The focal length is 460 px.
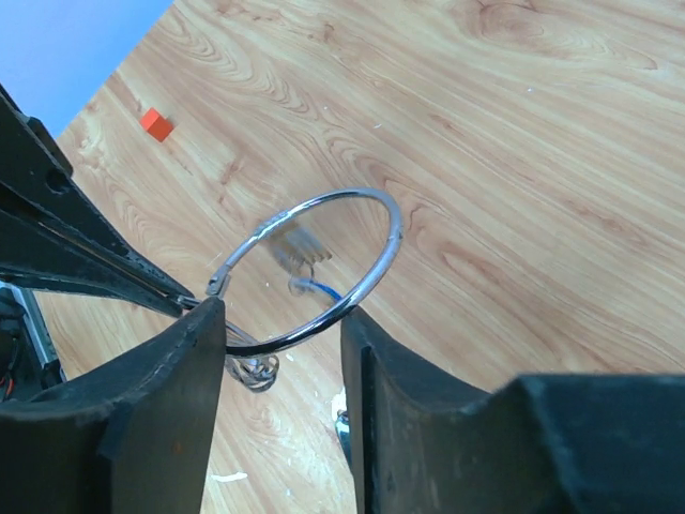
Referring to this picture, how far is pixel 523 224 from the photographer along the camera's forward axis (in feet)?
1.13

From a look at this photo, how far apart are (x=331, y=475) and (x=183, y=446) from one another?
0.27m

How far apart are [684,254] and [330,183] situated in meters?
0.26

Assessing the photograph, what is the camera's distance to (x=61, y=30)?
0.60m

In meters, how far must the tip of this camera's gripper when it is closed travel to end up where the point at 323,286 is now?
0.24

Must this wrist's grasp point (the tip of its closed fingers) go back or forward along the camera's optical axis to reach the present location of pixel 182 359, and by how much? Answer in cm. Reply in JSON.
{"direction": "back", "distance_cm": 5.3}

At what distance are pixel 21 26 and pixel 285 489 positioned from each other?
0.65 metres

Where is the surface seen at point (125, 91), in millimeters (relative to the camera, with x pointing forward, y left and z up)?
(605, 299, 229)

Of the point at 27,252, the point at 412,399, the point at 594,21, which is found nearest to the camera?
the point at 412,399

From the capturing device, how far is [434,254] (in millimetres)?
362

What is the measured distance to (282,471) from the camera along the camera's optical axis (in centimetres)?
34.8

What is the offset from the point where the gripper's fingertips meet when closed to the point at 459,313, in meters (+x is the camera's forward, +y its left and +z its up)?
(0.191, -0.103, -0.023)

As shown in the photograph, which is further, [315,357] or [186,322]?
[315,357]

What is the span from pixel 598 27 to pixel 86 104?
631 millimetres

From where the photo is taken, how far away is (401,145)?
1.332 ft

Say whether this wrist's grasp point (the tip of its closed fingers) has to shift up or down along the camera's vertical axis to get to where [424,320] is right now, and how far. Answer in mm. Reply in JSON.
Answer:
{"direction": "down", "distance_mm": 30}

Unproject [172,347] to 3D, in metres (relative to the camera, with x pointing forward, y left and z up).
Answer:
(0.099, 0.038, -0.020)

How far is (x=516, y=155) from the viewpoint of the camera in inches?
14.29

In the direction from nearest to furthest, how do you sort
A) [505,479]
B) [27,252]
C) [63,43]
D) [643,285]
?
[505,479]
[27,252]
[643,285]
[63,43]

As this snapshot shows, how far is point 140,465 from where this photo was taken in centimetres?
7.0

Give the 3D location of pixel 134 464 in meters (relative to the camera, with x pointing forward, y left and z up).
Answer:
(0.068, 0.032, -0.032)

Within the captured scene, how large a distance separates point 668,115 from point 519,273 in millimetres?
147

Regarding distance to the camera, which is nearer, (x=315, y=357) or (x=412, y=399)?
(x=412, y=399)

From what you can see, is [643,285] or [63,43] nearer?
[643,285]

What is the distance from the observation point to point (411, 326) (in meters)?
0.35

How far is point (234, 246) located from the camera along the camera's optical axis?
1.440 feet

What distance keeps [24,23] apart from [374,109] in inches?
19.71
